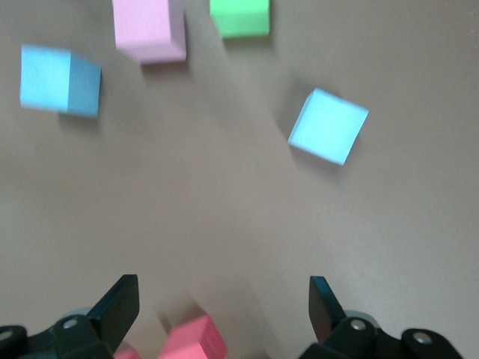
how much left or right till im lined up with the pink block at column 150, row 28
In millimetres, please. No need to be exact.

left 87 mm

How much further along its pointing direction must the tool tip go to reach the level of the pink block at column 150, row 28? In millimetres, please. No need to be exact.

162 mm

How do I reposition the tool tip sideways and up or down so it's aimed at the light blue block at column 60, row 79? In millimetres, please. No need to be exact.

left 194 mm; up 164 mm

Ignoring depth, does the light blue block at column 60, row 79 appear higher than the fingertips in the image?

yes

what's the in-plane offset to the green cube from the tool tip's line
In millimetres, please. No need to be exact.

right 8 mm; up 226 mm

